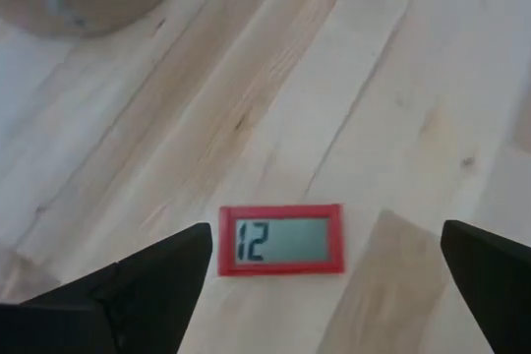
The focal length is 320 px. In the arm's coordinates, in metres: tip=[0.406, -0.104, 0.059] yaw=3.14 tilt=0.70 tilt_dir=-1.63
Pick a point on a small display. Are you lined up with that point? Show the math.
Small display: at (279, 239)
Spot straight below the gripper: (317, 255)
Gap right in the picture ≈ -0.019 m
Gap up in the picture ≈ 0.009 m
Picture right, in the arm's axes = (cos(yaw), sin(yaw)) = (cos(3.14), sin(3.14)) = (-1.000, 0.002)
Picture up, in the arm's axes = (-sin(yaw), cos(yaw)) = (-0.002, -1.000)
Move = gap right × picture right + gap up × picture up = -0.019 × (-1.000, 0.002) + 0.009 × (-0.002, -1.000) = (0.019, -0.009) m
Target = tip + move = (0.406, -0.104) + (0.019, -0.009) = (0.425, -0.113) m
Distance to move = √(0.019² + (-0.009)²) = 0.021 m
Lined up (within 0.02 m)? 0.021 ≥ 0.02, so no
